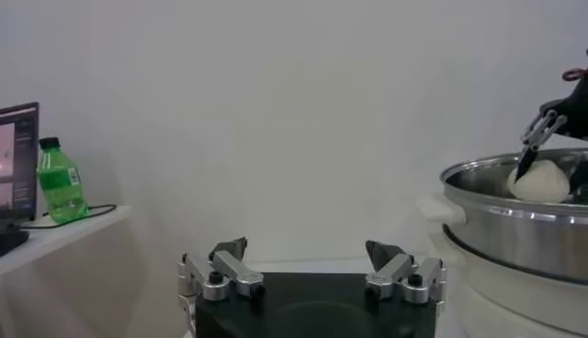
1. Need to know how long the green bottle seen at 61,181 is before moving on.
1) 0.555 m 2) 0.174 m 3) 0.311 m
2
